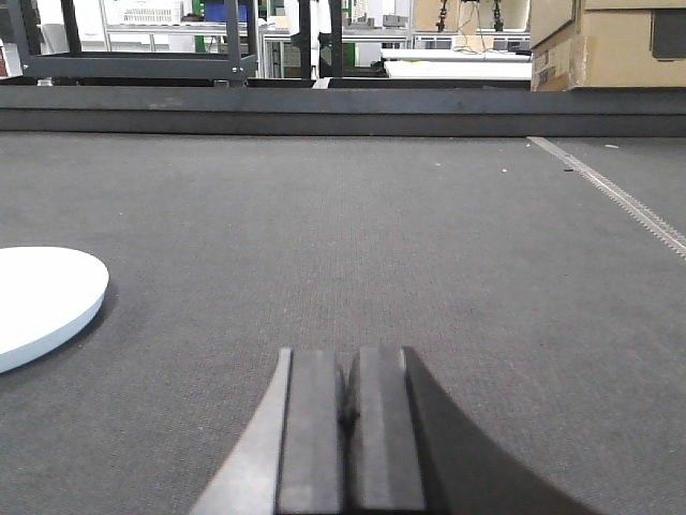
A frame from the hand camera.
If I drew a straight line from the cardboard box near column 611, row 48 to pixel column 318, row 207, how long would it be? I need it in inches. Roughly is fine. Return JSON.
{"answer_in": 25}
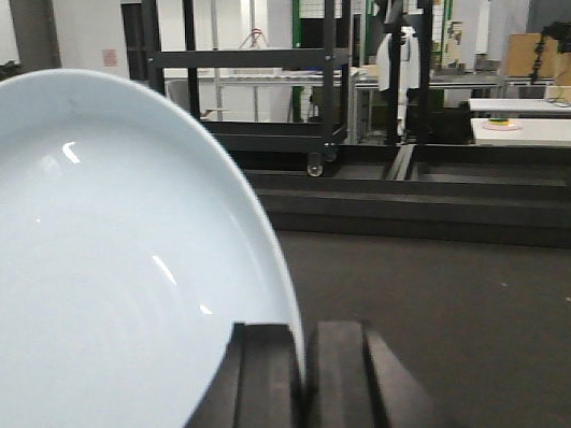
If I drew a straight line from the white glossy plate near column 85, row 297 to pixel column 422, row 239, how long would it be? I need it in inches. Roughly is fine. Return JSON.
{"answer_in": 36}
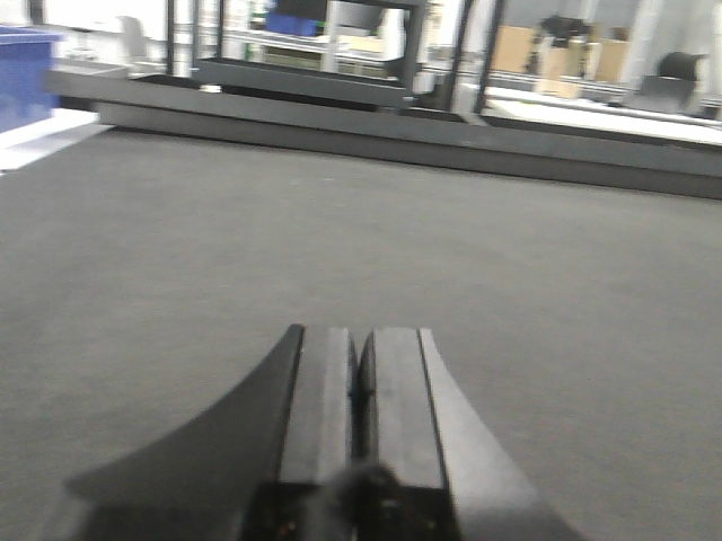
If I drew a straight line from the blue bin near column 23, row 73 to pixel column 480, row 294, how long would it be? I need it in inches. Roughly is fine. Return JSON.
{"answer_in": 33}
